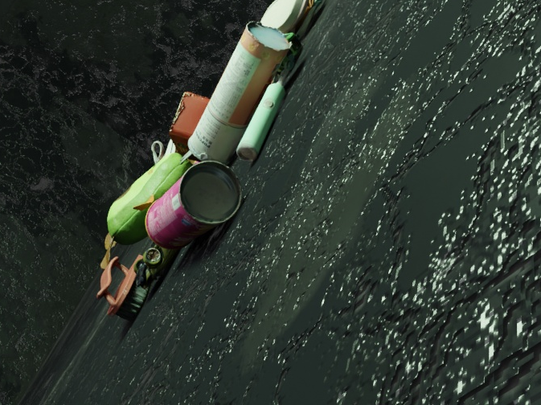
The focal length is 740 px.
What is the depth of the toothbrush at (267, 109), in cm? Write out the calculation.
Edge pixels: (291, 55), (241, 159)
Physical size parallel to the image plane ~ 15.2 cm
Apparent size = sqrt((291 - 241)**2 + (159 - 55)**2) = 115 px
Depth = focal length * physical size / apparent size = 740 * 15.2 / 115 = 97.8 cm
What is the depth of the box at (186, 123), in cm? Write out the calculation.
Edge pixels: (200, 95), (176, 151)
Physical size parallel to the image plane ~ 10.9 cm
Apparent size = sqrt((200 - 176)**2 + (151 - 95)**2) = 61 px
Depth = focal length * physical size / apparent size = 740 * 10.9 / 61 = 132.2 cm
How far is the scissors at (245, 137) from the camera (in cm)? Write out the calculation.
Edge pixels: (189, 153), (284, 94)
Physical size parallel to the image plane ~ 17.8 cm
Apparent size = sqrt((284 - 189)**2 + (153 - 94)**2) = 112 px
Depth = focal length * physical size / apparent size = 740 * 17.8 / 112 = 117.6 cm
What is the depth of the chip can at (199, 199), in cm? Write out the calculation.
Edge pixels: (146, 232), (236, 177)
Physical size parallel to the image plane ~ 12.5 cm
Apparent size = sqrt((236 - 146)**2 + (232 - 177)**2) = 105 px
Depth = focal length * physical size / apparent size = 740 * 12.5 / 105 = 88.1 cm
